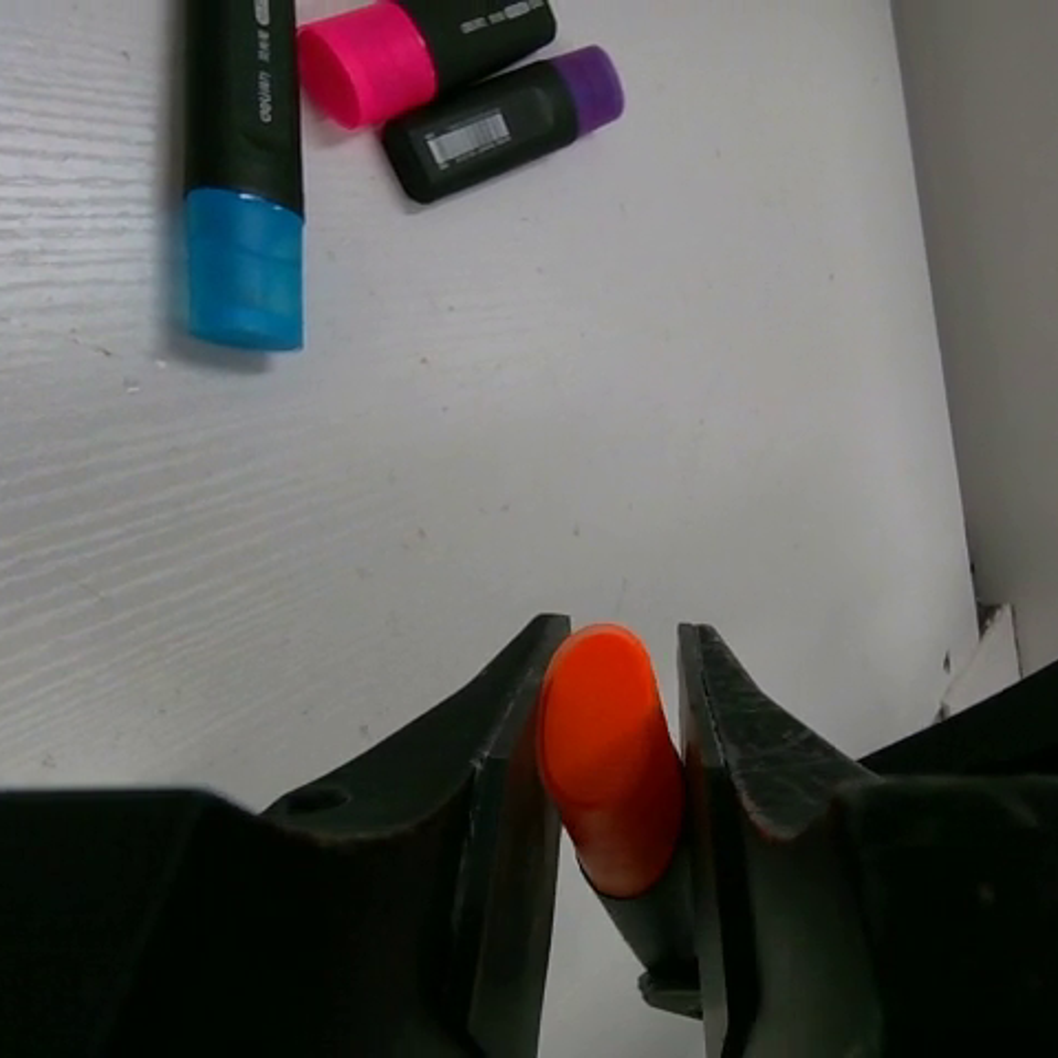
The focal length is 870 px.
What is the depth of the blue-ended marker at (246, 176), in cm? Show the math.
Real span ≈ 2.5 cm
Edges: (186, 176), (300, 176)
Span in pixels = 300 - 186 = 114 px
Distance = focal length * real span / span in pixels = 870 * 2.5 / 114 = 19.1 cm
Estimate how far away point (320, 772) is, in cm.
22.2
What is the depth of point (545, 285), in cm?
29.7
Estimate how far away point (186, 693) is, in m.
0.20
